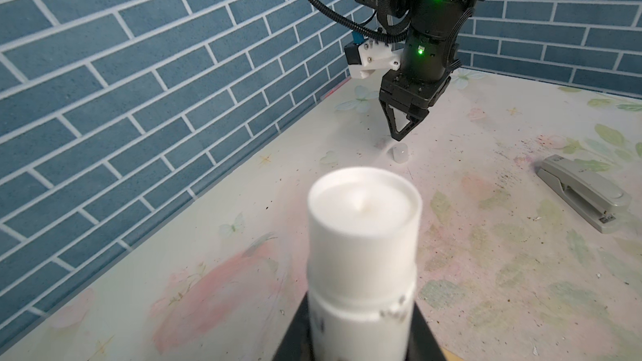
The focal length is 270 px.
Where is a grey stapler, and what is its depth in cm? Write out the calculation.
Pixel: (591, 193)
Edges: (572, 207), (595, 173)
Span in the image = sqrt((595 - 572)**2 + (207 - 173)**2) = 41 px
Physical span ~ 5.0 cm
Depth = focal length * physical span / span in the image = 270 * 5.0 / 41 = 32.9 cm
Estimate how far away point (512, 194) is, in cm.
40.2
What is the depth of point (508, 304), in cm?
30.3
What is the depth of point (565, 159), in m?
0.385
